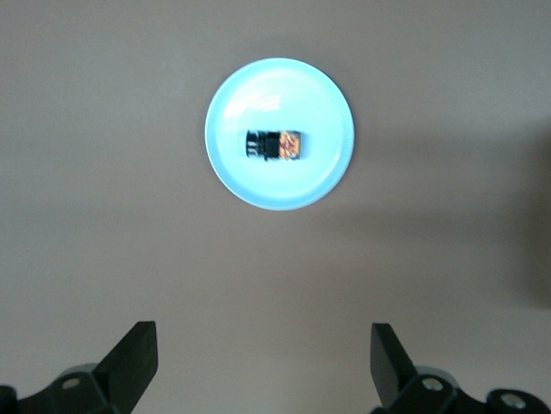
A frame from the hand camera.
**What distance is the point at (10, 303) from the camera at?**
572 mm

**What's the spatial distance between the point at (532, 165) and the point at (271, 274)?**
368 mm

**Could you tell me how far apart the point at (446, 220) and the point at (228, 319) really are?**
335 mm

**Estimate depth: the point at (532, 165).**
445 mm

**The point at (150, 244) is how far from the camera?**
524 mm

